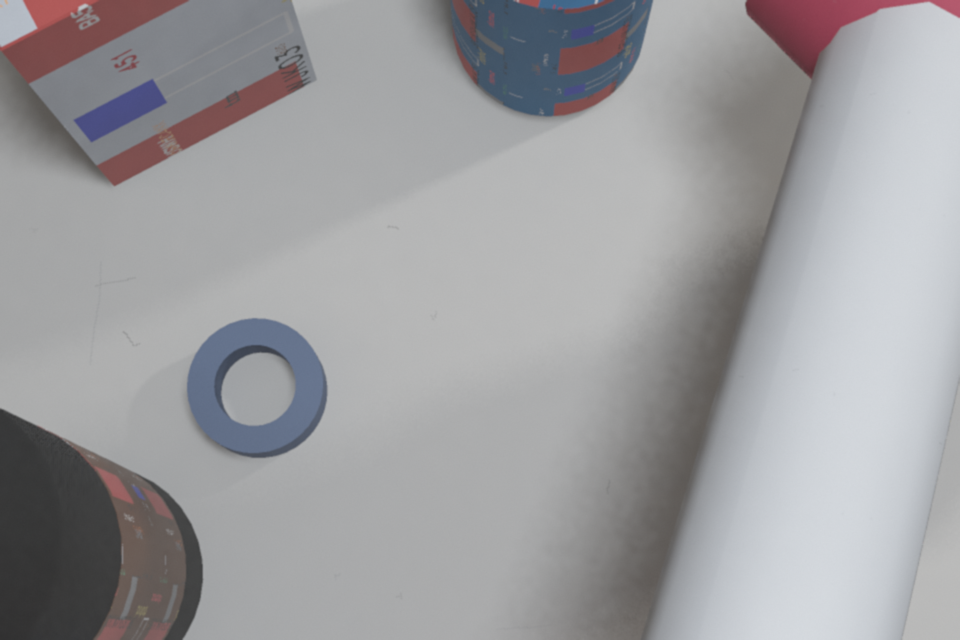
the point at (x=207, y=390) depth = 69.9cm
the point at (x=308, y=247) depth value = 72.8cm
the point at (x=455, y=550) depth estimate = 70.5cm
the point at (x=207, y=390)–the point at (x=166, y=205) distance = 8.5cm
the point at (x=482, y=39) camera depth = 66.9cm
